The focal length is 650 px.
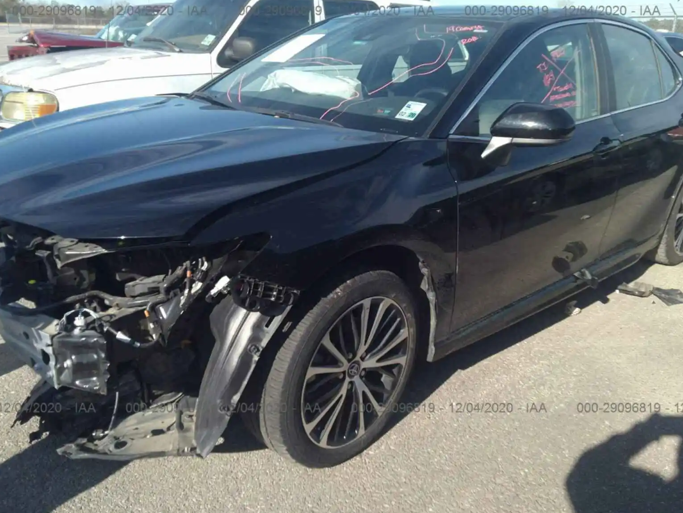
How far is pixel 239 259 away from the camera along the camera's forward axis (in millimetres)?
2183

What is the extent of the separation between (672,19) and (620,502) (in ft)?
88.0

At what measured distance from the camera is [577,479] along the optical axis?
9.02ft

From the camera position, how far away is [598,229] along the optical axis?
364 centimetres

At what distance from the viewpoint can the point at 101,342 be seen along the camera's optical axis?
6.80 ft

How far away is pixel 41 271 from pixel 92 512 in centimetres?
91

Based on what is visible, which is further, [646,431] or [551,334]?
[551,334]

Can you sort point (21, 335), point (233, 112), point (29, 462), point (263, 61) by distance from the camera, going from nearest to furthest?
point (21, 335)
point (29, 462)
point (233, 112)
point (263, 61)

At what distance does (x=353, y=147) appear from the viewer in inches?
102

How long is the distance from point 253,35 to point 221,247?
496 cm

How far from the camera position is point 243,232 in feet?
7.05

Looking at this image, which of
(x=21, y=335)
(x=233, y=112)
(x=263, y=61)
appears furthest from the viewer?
(x=263, y=61)

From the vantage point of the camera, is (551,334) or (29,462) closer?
(29,462)

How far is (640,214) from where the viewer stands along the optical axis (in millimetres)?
4063

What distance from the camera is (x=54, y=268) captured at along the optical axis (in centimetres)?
228

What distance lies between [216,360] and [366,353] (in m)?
0.67

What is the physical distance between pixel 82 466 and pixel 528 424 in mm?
1994

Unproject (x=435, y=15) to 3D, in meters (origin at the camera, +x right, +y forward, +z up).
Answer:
(0.52, 3.57, 1.33)

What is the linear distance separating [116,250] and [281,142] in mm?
853

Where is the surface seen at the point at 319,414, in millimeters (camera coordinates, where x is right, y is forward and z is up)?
(-88, 2582, -621)

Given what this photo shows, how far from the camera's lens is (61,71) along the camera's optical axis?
548cm

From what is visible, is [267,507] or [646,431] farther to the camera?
[646,431]

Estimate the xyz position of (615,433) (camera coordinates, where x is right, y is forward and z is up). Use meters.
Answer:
(1.28, 3.06, -0.83)
